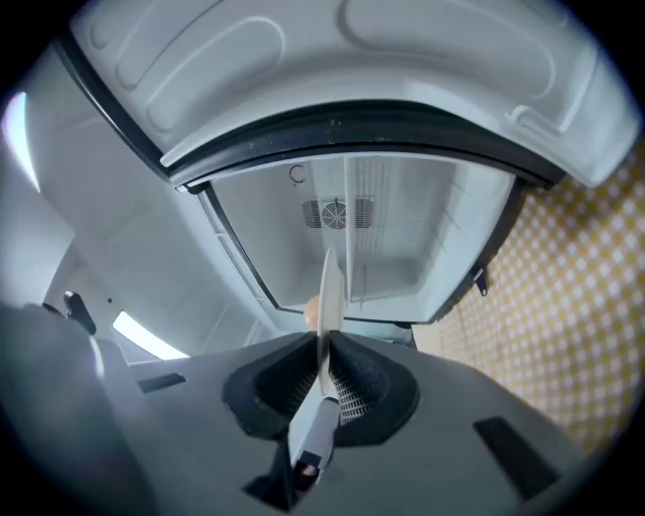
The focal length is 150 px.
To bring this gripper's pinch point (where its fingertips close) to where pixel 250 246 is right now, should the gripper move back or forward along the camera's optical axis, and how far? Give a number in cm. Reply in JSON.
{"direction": "forward", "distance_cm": 18.8}

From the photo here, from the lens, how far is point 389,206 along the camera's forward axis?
374 mm

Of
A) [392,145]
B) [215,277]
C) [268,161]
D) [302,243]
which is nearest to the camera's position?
[392,145]

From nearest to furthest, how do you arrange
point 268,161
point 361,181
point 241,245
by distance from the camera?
point 268,161 < point 241,245 < point 361,181

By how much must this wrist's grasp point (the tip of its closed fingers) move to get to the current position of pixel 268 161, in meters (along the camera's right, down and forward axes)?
(-0.040, -0.135, 0.007)

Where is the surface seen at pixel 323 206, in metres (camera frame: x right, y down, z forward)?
(-0.002, -0.144, 0.414)

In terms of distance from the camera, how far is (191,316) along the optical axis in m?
2.039

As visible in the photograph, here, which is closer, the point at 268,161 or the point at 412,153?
the point at 412,153

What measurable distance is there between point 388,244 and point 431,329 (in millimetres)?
291

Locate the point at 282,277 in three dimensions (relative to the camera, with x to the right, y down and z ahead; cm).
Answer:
(-11.5, 5.7, 41.7)

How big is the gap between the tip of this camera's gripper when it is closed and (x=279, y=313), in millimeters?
2475

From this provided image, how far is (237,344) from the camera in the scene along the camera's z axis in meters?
2.575

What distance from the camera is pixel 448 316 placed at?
0.984 ft

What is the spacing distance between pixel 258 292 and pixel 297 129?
2.193 metres

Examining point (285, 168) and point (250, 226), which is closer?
point (250, 226)

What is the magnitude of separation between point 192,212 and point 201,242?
1.408ft

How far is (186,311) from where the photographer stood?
196.5cm

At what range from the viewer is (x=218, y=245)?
1.511 metres

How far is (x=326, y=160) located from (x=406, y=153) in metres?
0.288

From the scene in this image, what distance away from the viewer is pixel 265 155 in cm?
10.8

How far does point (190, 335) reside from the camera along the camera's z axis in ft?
6.446

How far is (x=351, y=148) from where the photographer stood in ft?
0.316

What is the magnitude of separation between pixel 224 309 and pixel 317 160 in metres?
3.172

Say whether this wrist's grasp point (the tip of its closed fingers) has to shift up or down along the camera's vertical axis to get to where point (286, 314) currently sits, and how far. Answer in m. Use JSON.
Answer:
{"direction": "down", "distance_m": 0.853}

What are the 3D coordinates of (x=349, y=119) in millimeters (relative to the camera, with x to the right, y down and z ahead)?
(16, -87, 76)

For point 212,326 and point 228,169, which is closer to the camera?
point 228,169

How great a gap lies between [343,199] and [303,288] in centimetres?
28.8
